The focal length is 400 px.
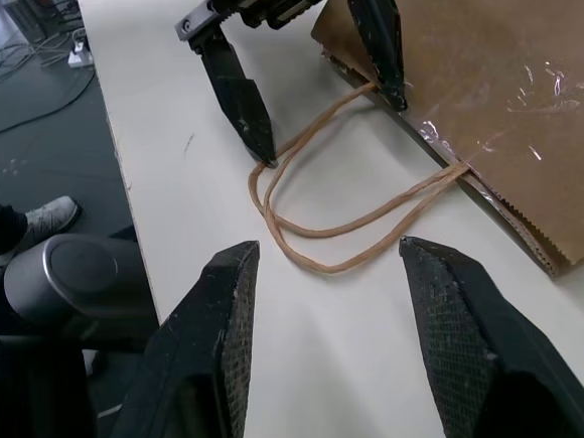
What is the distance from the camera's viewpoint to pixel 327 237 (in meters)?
0.186

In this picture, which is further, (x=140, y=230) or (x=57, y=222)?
(x=57, y=222)

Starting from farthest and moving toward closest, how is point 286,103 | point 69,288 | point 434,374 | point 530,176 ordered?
point 69,288, point 286,103, point 530,176, point 434,374

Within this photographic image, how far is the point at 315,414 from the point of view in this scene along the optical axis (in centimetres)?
14.5

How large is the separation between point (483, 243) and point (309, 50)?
164mm

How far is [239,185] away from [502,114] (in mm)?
129

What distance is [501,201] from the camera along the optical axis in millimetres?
171

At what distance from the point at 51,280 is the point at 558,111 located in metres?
0.370

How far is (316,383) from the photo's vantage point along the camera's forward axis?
0.496 feet

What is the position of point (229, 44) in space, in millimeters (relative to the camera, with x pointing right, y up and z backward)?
(-34, 93, -211)

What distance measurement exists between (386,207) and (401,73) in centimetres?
6.1

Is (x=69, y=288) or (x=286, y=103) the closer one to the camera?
(x=286, y=103)

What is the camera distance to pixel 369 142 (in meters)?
0.214

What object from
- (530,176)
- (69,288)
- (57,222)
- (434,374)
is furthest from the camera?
(57,222)

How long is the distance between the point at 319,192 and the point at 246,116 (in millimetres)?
55

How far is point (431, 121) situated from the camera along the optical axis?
0.638ft

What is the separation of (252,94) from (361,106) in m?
0.064

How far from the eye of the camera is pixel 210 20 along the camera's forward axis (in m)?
0.196

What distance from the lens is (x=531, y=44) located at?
0.164 meters

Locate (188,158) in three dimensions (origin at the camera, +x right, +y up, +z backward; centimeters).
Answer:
(-5.9, 3.5, -22.7)

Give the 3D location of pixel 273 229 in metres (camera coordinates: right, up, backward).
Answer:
(-0.009, -0.005, -0.192)

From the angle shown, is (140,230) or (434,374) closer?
(434,374)

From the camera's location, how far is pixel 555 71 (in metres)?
0.158
